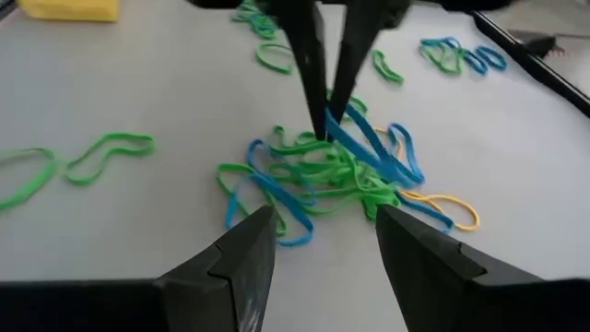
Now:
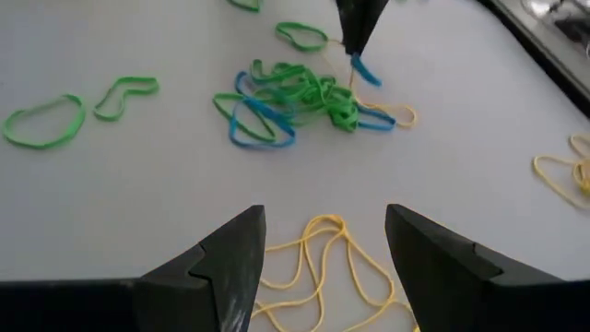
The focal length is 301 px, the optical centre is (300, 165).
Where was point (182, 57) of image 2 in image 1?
[191, 116]
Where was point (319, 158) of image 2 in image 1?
[343, 268]
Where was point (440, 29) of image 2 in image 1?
[500, 109]
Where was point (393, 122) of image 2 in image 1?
[449, 223]
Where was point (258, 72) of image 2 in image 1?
[277, 141]
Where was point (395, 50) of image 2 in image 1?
[447, 129]
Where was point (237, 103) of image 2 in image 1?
[242, 178]
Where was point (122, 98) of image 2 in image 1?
[104, 157]
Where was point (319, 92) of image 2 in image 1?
[352, 174]
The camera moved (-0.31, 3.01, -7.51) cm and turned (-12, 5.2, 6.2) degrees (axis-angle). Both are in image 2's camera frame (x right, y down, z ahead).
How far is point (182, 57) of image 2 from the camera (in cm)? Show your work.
In image 1: (191, 116)
Lens distortion: small
Corrected for the turn = (191, 116) rotated by (12, -5.2, -6.2) degrees = (143, 60)
Shift in x = 143 - 182 = -39 px
Pixels from centre = 143 - 300 = -157 px
Depth = (focal length · move right - pixels from centre · move ahead) / shift = (301 · (-0.31) - (-157) · (-7.51)) / (-39) = (-93.31 - 1179.07) / (-39) = -1272.38 / (-39) = 32.6 cm
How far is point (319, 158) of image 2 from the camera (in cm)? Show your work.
In image 1: (343, 268)
Lens distortion: small
Corrected for the turn = (343, 268) rotated by (12, -5.2, -6.2) degrees = (321, 197)
Shift in y = 197 - 158 = 39 px
Pixels from centre = 197 - 165 = 32 px
Depth = (focal length · move down - pixels from centre · move ahead) / shift = (301 · 3.01 - 32 · (-7.51)) / 39 = (906.01 - (-240.32)) / 39 = 1146.33 / 39 = 29.4 cm
